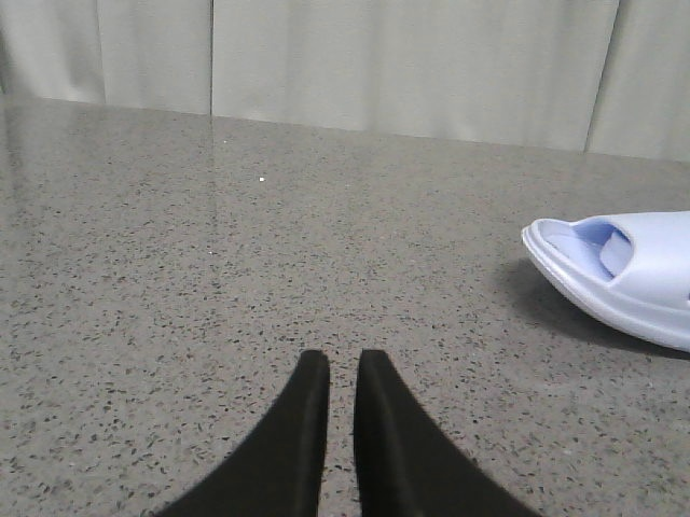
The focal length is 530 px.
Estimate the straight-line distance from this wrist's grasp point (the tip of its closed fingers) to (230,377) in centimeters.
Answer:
12.5

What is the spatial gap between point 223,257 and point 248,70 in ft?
1.087

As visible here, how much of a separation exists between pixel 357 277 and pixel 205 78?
1.243 ft

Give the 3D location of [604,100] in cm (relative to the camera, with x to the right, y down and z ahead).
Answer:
(29.1, -15.4, 60.3)

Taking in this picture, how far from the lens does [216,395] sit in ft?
0.712

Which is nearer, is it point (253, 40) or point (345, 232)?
point (345, 232)

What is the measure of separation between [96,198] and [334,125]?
30.5 cm

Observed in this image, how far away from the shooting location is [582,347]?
271 mm

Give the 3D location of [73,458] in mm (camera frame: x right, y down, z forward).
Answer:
(-93, 76, 184)

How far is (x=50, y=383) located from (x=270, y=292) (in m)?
0.112

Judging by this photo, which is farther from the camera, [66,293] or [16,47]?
[16,47]

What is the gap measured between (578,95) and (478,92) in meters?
0.111

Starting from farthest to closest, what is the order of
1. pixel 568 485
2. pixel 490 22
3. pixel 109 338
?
pixel 490 22, pixel 109 338, pixel 568 485

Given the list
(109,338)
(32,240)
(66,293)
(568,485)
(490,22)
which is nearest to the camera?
(568,485)

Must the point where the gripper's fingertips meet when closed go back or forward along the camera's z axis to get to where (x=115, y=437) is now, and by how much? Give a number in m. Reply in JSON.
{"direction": "forward", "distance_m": 0.078}

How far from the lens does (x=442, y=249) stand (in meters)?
0.359

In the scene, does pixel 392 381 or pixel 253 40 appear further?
pixel 253 40

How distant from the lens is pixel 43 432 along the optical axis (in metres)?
0.193

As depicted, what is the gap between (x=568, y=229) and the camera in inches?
12.30

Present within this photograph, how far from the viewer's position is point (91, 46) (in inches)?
22.99

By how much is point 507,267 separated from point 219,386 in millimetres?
203

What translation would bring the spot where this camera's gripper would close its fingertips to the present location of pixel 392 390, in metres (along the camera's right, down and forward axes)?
(0.009, -0.006, -0.023)

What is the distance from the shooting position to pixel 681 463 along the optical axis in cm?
20.9

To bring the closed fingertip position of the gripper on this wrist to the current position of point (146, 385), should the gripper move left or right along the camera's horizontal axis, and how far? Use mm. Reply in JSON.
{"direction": "left", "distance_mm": 81}

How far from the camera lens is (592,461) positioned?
20.5 centimetres

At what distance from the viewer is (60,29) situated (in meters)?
0.581

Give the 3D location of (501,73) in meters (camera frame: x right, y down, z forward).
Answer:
(0.173, -0.181, 0.592)
